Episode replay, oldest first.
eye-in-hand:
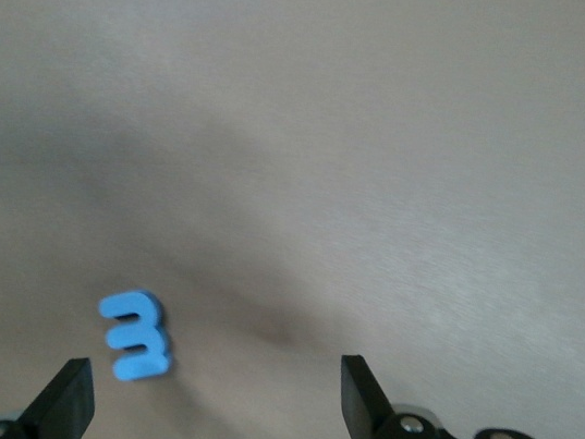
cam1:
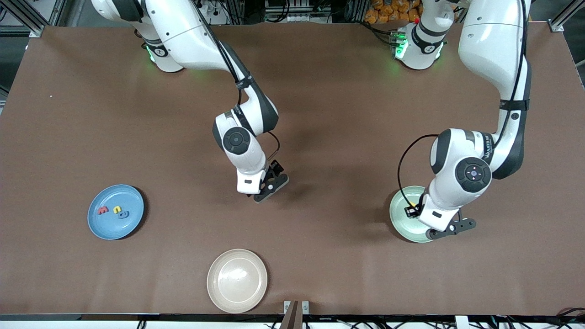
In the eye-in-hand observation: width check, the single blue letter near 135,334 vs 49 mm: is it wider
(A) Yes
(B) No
(B) No
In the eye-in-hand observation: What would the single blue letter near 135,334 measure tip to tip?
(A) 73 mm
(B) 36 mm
(B) 36 mm
